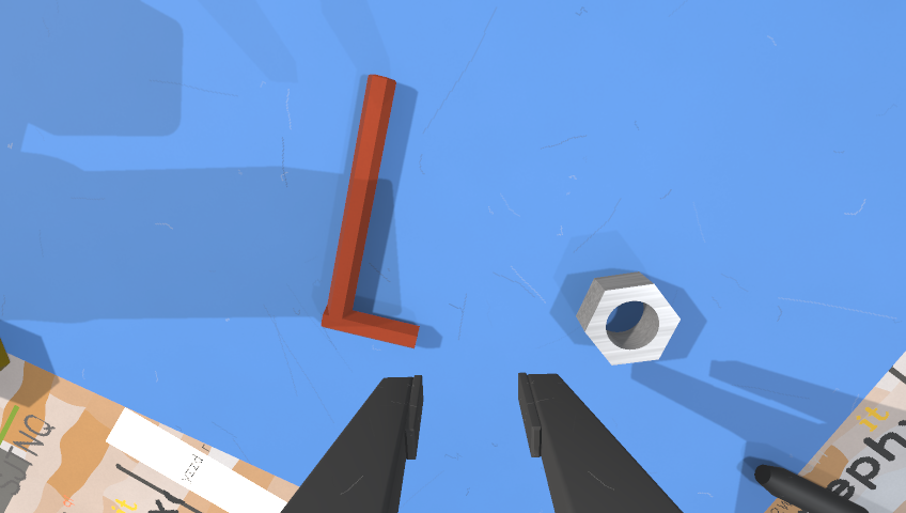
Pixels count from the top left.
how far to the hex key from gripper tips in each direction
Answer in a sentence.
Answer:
My fingers reach the hex key once I move 1.3in left, 0.9in up and 2.3in forward.
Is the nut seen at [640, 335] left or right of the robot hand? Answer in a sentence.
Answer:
Relative to the end effector, the nut seen at [640, 335] falls on the right.
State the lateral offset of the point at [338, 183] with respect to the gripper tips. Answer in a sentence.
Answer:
For the fingers to line up with the point at [338, 183], the hand should shift 1.6in left.
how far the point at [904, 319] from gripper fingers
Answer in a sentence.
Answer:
Measured at the fingertips, my distance to the point at [904, 319] is 6.3in.
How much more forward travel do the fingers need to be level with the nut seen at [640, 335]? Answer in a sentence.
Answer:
Along the tool axis, the nut seen at [640, 335] sits beyond the tool tip by 2.2in.
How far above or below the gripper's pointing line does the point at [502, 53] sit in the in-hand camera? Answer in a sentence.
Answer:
Viewed through the wrist-mounted camera, the point at [502, 53] is displaced vertically from the gripper's boresight by 2.9in up.
